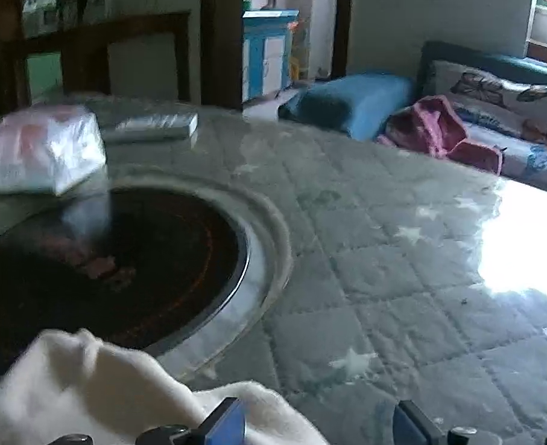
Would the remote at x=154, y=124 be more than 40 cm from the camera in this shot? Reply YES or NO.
YES

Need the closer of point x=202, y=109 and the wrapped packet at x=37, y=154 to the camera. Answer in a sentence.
In the comparison between point x=202, y=109 and the wrapped packet at x=37, y=154, the closer to the camera is the wrapped packet at x=37, y=154.

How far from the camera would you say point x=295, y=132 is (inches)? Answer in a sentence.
Relative to the camera, point x=295, y=132 sits at a depth of 20.9 in.

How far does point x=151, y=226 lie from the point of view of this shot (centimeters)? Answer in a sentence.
Looking through the camera, point x=151, y=226 is about 33.8 cm away.

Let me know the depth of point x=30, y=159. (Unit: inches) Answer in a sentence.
Along the camera's viewing axis, point x=30, y=159 is 14.5 in out.

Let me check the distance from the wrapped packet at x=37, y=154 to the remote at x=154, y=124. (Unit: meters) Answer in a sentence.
The wrapped packet at x=37, y=154 and the remote at x=154, y=124 are 0.182 m apart.

